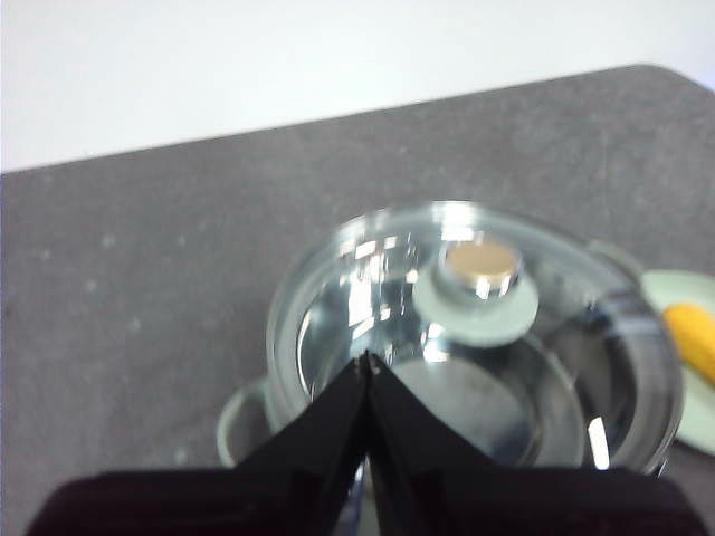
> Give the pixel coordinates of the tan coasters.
No tan coasters in this image.
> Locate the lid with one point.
(468, 325)
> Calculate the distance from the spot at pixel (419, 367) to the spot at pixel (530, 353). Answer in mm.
95 mm.
